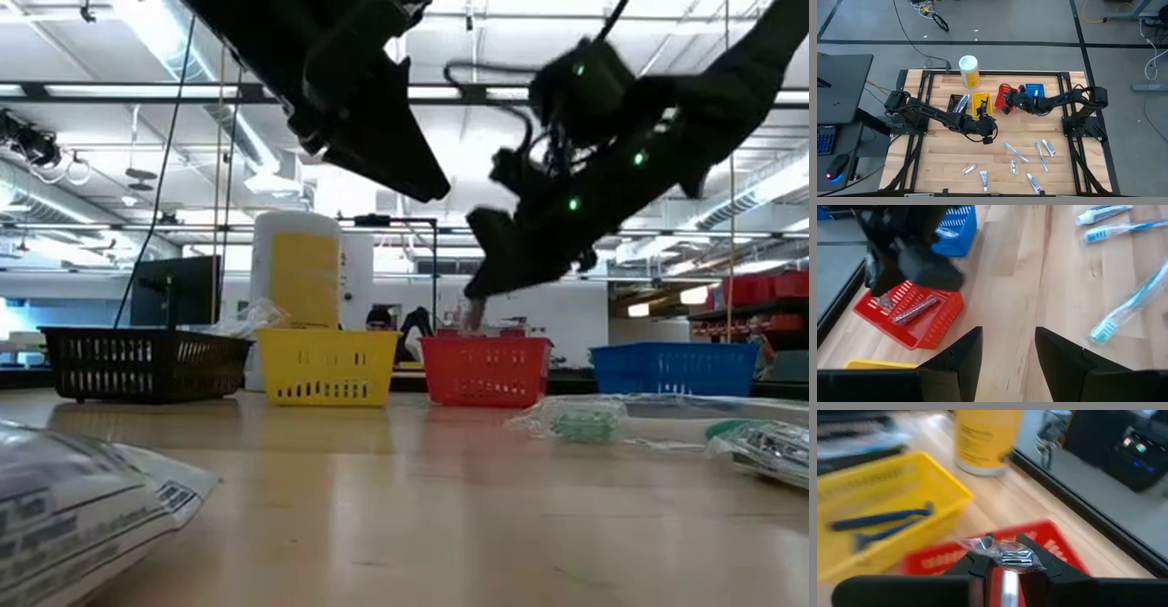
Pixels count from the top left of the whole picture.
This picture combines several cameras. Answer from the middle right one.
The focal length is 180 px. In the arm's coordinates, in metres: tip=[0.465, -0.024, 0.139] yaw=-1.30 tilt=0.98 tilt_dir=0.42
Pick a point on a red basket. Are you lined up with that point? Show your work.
Red basket: pixel (935, 322)
Spot straight below the gripper: (1026, 383)
Error right in the image: about -0.111 m
Error up in the image: about 0.070 m
Image right, in the arm's axes = (cos(yaw), sin(yaw)) = (cos(-1.30), sin(-1.30)) = (0.267, -0.964)
Image up, in the arm's axes = (-sin(yaw), cos(yaw)) = (0.964, 0.267)
Move = error right * image right + error up * image up = -0.111 * (0.267, -0.964) + 0.070 * (0.964, 0.267) = (0.038, 0.126) m
New position = tip + move = (0.465, -0.024) + (0.038, 0.126) = (0.503, 0.102) m
Length of the move = sqrt(0.038^2 + 0.126^2) = 0.132 m
Lined up (within 0.02 m)? 0.132 >= 0.02, so no
